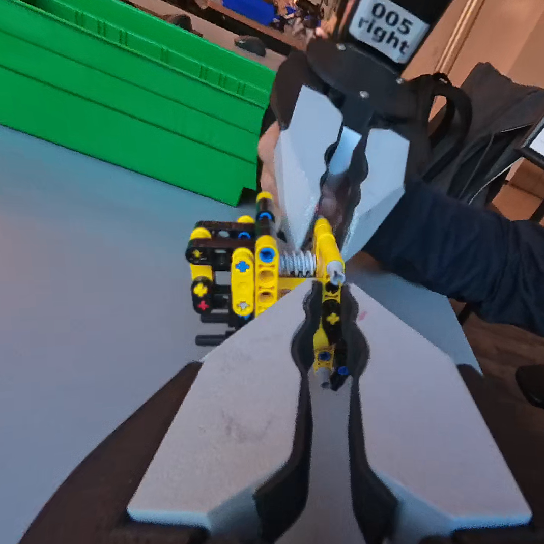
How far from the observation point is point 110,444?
0.253 ft

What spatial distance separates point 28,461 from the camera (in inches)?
6.90

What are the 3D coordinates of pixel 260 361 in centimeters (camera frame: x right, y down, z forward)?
(-0.2, 2.2, 9.5)

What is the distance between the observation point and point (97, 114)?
0.400 metres

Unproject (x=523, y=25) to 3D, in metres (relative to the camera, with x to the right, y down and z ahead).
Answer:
(3.115, -2.956, 5.011)

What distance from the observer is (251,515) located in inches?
2.49

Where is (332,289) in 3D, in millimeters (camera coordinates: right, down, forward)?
(22, 7, 140)

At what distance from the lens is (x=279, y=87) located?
0.220 m

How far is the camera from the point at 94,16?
54.4 cm

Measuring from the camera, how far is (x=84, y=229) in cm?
32.5

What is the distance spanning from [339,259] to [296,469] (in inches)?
3.42

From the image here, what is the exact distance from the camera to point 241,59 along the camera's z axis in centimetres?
54.4

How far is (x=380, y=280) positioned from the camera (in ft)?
1.331

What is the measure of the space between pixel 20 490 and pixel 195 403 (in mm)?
128

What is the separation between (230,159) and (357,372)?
1.115ft

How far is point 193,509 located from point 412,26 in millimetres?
261
